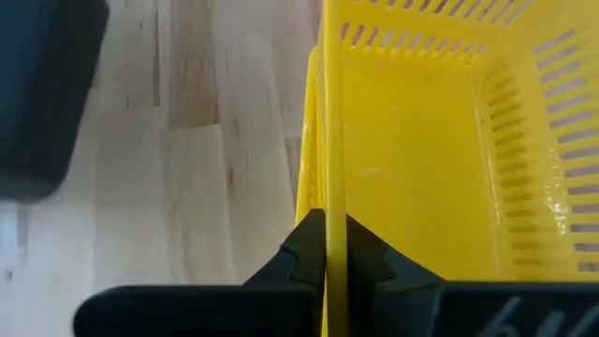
remaining TCP advance to the yellow basket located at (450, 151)? Answer in cm. Tell me briefly.

Around 9.9 cm to go.

In this wrist-cam shot, is the yellow basket right of the fingers?

yes

